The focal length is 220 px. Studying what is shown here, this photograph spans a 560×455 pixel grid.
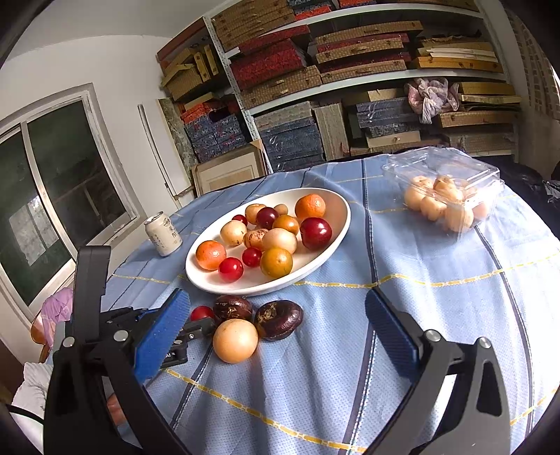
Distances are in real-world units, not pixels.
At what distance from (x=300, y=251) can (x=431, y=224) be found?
0.188 meters

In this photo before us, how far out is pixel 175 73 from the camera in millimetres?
1208

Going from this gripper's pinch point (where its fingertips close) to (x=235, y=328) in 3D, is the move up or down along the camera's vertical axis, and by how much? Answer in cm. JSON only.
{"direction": "down", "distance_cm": 5.4}

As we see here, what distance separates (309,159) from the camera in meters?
1.371

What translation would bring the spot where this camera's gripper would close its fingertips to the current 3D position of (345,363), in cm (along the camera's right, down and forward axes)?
(5.5, 7.2, 1.5)

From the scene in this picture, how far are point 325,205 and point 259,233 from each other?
0.118 metres

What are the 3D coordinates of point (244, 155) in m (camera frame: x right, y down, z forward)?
(-0.222, -0.507, 1.392)

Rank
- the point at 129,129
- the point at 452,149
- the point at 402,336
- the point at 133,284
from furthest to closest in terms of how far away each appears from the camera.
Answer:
the point at 129,129, the point at 452,149, the point at 133,284, the point at 402,336

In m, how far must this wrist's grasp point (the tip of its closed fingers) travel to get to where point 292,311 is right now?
0.073

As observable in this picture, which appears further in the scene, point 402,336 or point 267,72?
point 267,72

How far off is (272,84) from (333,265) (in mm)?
1282

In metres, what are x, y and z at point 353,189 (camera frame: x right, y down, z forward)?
(0.156, -0.084, 0.413)

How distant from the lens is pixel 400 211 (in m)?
0.292

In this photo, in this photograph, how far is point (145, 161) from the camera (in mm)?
1307

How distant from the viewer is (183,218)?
629mm

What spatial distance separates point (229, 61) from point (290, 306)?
155.6cm

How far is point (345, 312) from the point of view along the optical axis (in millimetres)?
189

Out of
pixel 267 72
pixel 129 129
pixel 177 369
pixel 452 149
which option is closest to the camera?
pixel 177 369

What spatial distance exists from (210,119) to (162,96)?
1.740ft

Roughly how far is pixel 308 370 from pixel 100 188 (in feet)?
5.243

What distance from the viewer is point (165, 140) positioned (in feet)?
4.700

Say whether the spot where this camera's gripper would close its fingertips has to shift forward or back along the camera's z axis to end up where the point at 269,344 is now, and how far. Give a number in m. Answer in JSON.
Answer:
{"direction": "forward", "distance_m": 0.056}

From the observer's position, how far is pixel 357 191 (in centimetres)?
40.0

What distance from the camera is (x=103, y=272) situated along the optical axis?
12.6cm

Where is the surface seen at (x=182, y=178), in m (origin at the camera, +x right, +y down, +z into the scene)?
(-0.771, -0.420, 1.594)

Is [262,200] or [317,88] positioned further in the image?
[317,88]

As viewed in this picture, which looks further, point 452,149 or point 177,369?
point 452,149
